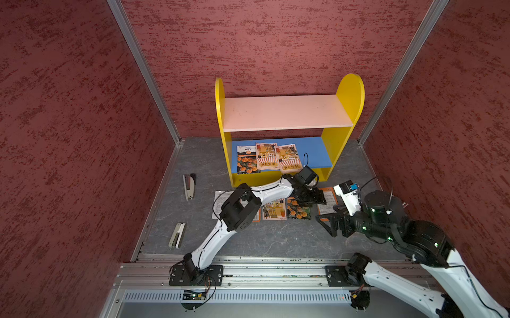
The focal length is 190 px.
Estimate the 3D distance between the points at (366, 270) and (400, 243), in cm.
28.6
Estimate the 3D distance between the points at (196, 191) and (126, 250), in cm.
36.6
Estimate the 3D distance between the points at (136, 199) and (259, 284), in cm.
64.3
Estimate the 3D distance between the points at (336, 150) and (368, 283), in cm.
49.6
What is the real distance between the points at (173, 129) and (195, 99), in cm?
26.9
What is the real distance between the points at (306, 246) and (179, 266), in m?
0.528
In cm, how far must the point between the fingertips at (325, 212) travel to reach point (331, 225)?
9.9
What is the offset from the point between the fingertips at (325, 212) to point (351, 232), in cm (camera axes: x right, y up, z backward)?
4.3, -2.9, 9.1
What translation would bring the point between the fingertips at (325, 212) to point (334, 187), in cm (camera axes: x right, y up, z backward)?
0.8, 9.3, 6.1
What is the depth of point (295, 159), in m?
0.949
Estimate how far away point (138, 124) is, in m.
0.886
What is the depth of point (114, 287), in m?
0.734
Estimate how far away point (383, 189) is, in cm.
106.5
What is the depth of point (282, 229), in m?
0.876
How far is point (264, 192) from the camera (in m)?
0.619
